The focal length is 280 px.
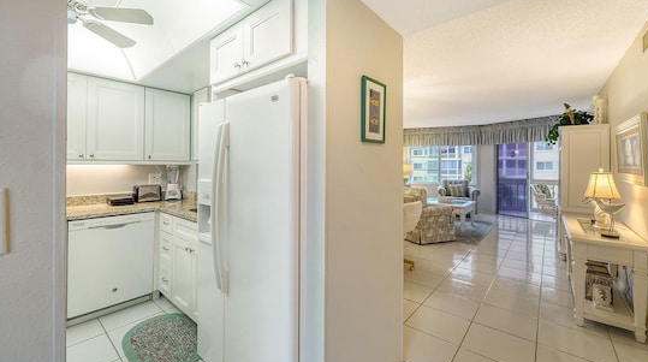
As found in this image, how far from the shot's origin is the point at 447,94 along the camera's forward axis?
4.17 m

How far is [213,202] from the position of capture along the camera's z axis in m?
1.57

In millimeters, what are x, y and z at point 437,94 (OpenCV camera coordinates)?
(1711, -1335, 4173)

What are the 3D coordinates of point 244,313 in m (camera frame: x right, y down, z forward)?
(-0.43, 0.70, 1.50)

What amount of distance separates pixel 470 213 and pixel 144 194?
6.26 m

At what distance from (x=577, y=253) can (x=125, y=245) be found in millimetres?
3958

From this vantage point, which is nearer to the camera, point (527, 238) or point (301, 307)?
point (301, 307)

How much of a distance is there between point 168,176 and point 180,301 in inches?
63.6

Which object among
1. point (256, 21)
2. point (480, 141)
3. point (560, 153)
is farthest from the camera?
point (480, 141)

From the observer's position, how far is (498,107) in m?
5.06

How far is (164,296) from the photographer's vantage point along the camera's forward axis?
2803 millimetres

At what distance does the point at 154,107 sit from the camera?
9.83 feet

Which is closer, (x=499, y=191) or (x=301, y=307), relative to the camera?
(x=301, y=307)

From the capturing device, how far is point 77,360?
6.40 feet

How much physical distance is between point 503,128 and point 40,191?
8009 millimetres

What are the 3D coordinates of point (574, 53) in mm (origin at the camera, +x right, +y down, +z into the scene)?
(2342, -1207, 2586)

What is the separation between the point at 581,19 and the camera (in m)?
2.00

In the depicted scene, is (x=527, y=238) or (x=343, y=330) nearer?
(x=343, y=330)

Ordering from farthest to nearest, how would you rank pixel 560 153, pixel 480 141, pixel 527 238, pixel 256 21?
pixel 480 141, pixel 527 238, pixel 560 153, pixel 256 21

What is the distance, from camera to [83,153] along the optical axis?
2580mm

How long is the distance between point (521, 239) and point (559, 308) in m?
2.69

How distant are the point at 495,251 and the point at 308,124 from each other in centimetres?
433

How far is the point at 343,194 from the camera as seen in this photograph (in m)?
1.34
